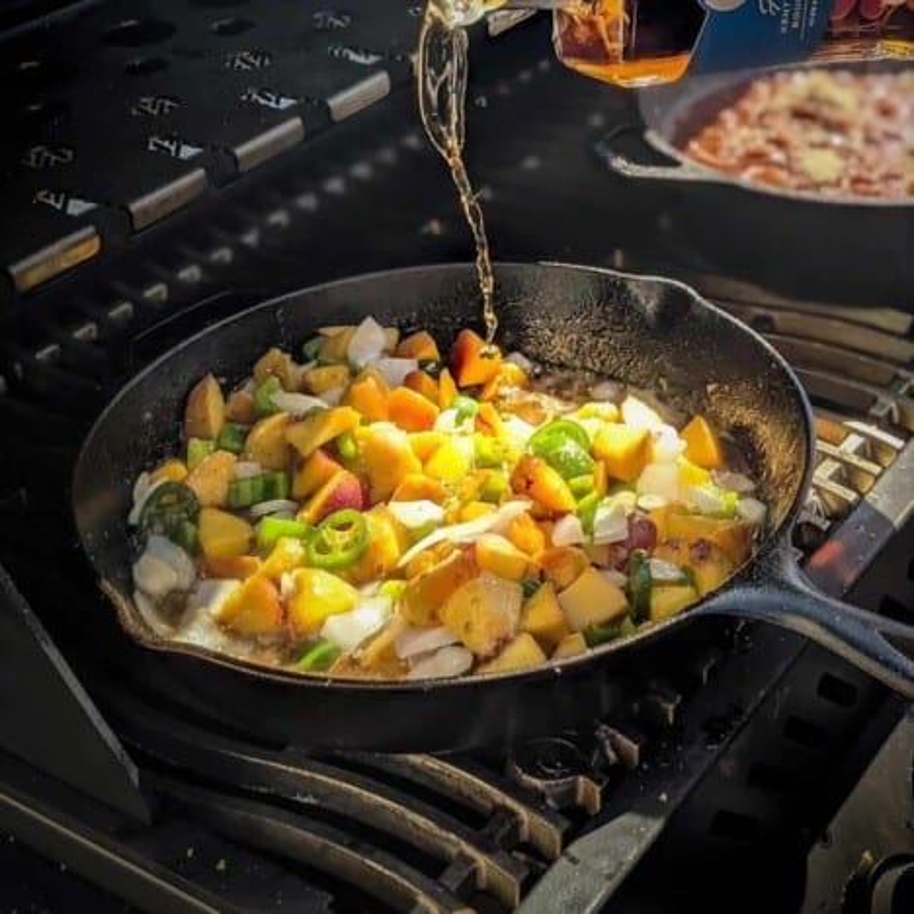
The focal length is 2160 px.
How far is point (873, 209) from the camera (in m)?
0.965
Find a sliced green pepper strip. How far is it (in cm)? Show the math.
Position in the image: (639, 586)
Edges: (637, 623), (639, 549)
Size in the image = sqrt((639 - 637)^2 + (623 - 549)^2) = 74 px
Real size: about 2.7 cm
Distance = focal length * real size / size in the image = 2160 * 2.7 / 74 = 78.8 cm
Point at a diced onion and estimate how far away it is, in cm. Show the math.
Position in the image: (467, 530)
Edges: (397, 563), (528, 504)
Size in the image = sqrt((528 - 397)^2 + (563 - 504)^2) = 144 px
Real size: about 5.3 cm
Distance = focal length * real size / size in the image = 2160 * 5.3 / 144 = 79.5 cm
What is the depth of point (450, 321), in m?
0.931
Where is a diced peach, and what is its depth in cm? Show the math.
Position in the image: (385, 459)
Edges: (381, 426), (389, 497)
Size in the image = sqrt((389 - 381)^2 + (497 - 426)^2) = 71 px
Real size: about 2.8 cm
Distance = focal length * real size / size in the image = 2160 * 2.8 / 71 = 85.2 cm
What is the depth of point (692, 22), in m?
0.798
